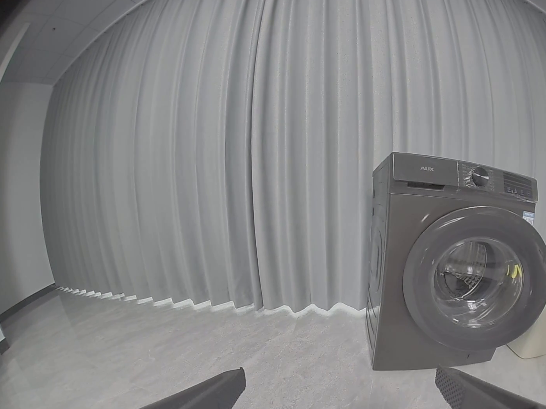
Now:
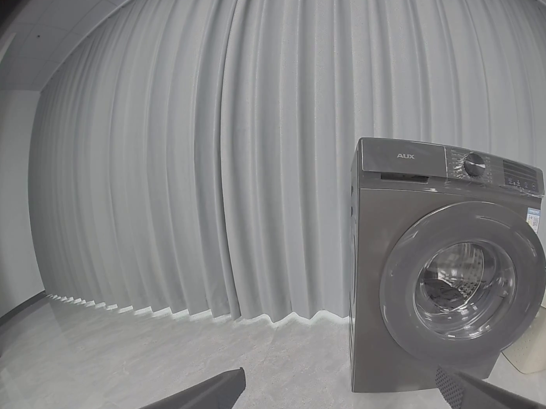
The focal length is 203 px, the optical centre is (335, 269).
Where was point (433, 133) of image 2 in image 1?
[443, 141]
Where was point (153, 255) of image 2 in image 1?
[178, 248]
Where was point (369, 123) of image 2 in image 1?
[387, 131]
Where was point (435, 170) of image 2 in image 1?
[449, 180]
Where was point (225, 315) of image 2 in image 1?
[247, 306]
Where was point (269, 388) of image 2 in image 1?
[297, 368]
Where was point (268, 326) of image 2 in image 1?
[289, 316]
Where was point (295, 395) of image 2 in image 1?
[321, 374]
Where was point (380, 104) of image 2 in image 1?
[398, 115]
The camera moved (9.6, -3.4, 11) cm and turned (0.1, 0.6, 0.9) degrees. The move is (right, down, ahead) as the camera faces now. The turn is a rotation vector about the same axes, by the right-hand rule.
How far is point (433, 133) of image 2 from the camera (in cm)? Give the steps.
Same point in image 1: (443, 141)
Lens distortion: too large to triangulate
Estimated depth ≈ 85.2 cm
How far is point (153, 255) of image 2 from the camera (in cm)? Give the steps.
Same point in image 1: (178, 248)
Lens distortion: too large to triangulate
Estimated depth ≈ 103.0 cm
